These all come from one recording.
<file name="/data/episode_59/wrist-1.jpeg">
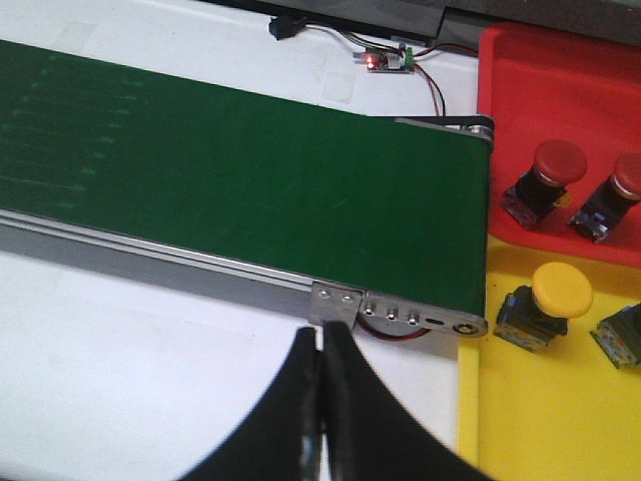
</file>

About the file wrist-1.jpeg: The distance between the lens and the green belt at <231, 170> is 35.3 cm.
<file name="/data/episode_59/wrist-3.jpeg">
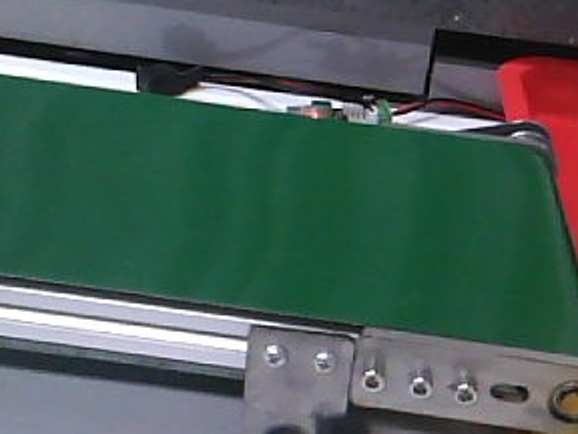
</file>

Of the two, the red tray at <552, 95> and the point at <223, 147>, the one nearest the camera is the point at <223, 147>.
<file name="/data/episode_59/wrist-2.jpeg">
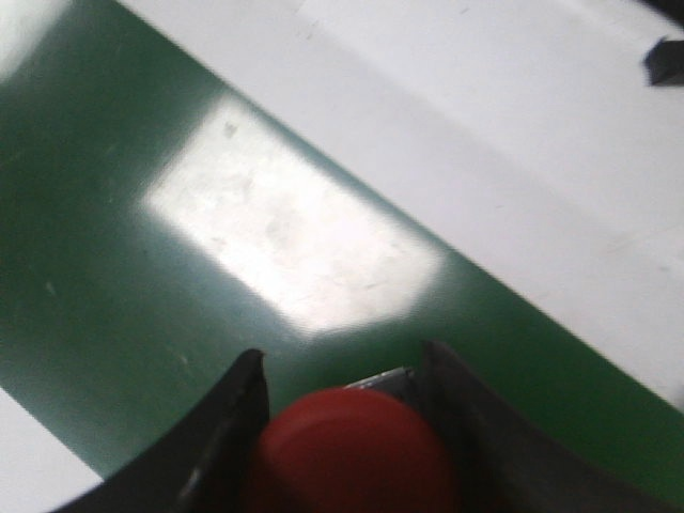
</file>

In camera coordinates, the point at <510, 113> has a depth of 29.0 cm.
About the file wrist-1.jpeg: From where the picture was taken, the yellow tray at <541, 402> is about 35.0 cm away.
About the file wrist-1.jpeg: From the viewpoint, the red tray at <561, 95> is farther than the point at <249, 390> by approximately 16.1 cm.
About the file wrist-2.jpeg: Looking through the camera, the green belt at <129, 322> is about 20.5 cm away.
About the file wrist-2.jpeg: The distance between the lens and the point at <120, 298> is 20.7 cm.
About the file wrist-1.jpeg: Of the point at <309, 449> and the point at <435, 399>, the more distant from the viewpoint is the point at <435, 399>.
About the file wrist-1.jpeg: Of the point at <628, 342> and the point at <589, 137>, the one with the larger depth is the point at <589, 137>.
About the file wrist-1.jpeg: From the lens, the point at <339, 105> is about 49.1 cm away.
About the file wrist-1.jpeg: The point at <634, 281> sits 38.4 cm from the camera.
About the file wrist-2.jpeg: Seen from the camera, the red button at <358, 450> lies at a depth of 8.7 cm.
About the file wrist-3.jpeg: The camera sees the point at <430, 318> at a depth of 30.7 cm.
